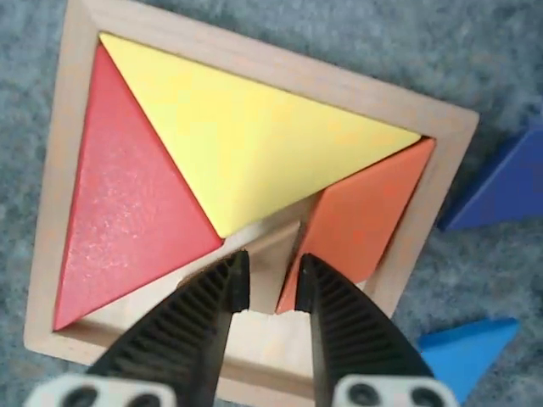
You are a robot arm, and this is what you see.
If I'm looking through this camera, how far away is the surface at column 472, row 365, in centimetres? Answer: 13.6 centimetres
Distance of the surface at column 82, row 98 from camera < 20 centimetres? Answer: yes
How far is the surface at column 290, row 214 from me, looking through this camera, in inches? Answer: 5.1 inches
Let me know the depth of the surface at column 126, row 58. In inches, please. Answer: 4.4 inches
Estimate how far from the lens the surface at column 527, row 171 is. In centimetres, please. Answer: 11.5 centimetres
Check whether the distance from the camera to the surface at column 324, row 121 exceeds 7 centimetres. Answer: yes
